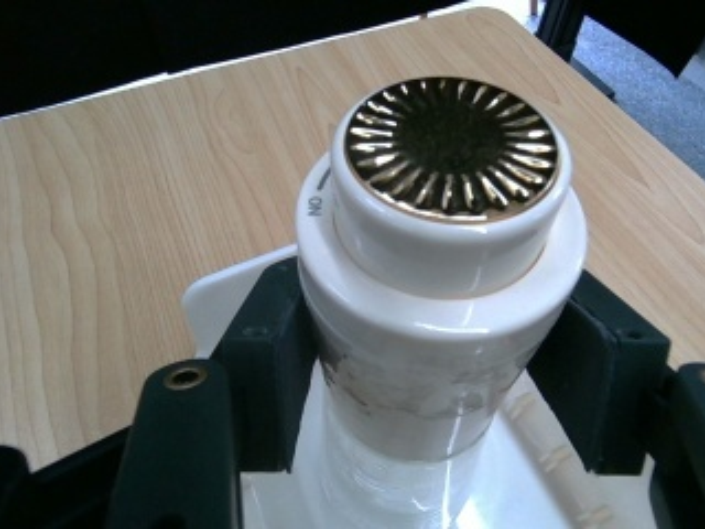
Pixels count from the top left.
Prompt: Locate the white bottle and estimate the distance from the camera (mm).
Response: (446, 298), 65 millimetres

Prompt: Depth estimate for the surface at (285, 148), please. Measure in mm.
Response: 330

